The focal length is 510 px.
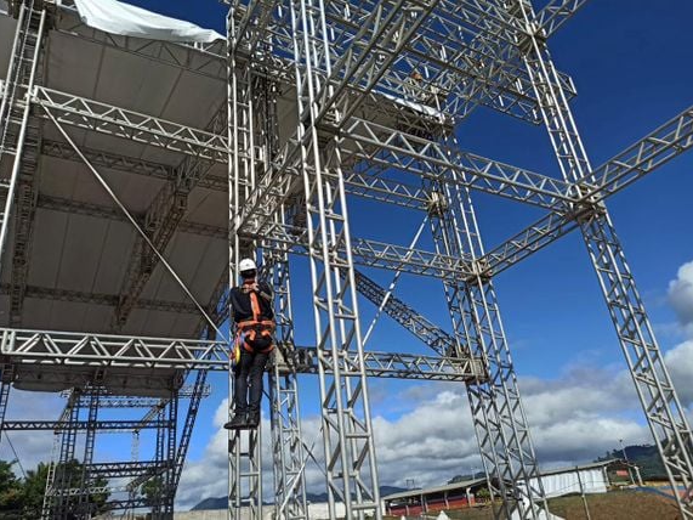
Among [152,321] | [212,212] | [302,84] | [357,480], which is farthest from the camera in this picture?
[152,321]

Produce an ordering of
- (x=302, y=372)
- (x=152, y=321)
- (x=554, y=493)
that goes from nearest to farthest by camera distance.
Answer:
(x=302, y=372) → (x=152, y=321) → (x=554, y=493)

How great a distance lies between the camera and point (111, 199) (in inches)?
583

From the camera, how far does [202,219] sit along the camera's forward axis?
15.9 metres

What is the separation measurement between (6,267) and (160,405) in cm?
941

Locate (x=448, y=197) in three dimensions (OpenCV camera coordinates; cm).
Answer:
(292, -179, 1462)

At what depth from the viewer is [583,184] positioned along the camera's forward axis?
429 inches

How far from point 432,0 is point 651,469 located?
79.0 metres

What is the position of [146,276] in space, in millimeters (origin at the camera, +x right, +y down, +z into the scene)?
(-6194, 506, 15661)

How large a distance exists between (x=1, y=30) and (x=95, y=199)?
5.07 metres

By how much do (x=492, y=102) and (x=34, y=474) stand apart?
3956cm

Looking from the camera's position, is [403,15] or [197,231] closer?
[403,15]

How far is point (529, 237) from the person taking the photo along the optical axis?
11.9 m

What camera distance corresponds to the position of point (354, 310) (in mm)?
6561

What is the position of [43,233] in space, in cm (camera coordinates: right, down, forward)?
(-893, -77, 1486)

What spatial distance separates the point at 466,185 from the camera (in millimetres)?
9844

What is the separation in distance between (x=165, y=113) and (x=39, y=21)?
11.0ft

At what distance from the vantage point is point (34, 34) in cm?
972

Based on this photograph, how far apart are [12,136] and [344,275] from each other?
7332 millimetres

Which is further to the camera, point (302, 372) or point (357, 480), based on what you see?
point (302, 372)

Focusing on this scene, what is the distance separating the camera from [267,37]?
12.1 metres

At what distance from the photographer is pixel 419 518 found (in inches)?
819

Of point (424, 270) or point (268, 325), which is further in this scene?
point (424, 270)
